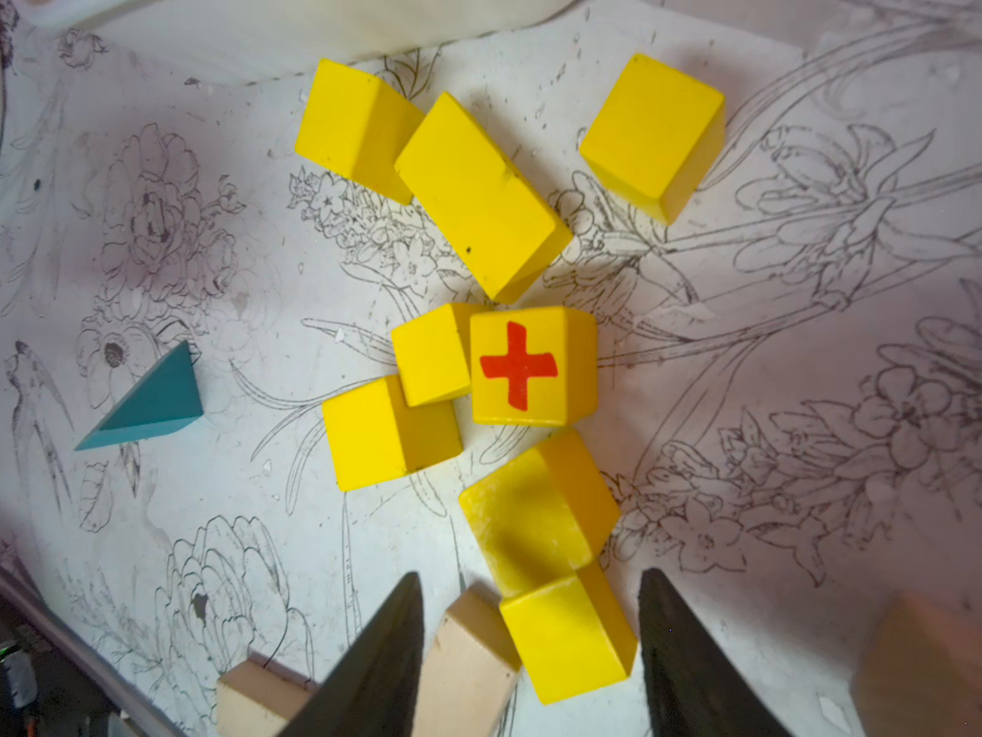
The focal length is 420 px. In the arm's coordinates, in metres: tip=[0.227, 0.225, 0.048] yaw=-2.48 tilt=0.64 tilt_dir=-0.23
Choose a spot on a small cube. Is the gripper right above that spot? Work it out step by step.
Small cube: pixel (567, 637)
Where the gripper would land: (551, 574)
Error right in the image ≈ -0.001 m
Error up in the image ≈ -0.024 m
Image right, in the arm's axes = (cos(yaw), sin(yaw)) = (cos(-2.48), sin(-2.48)) = (-0.789, -0.614)
Image up, in the arm's axes = (-sin(yaw), cos(yaw)) = (0.614, -0.789)
Move = error right × image right + error up × image up = -0.001 × (-0.789, -0.614) + (-0.024) × (0.614, -0.789) = (-0.014, 0.020) m
Target = tip + move = (0.227, 0.225) + (-0.014, 0.020) = (0.213, 0.245) m
Length of the move = √((-0.014)² + 0.020²) = 0.024 m
Lined up (within 0.02 m)? 0.024 ≥ 0.02, so no
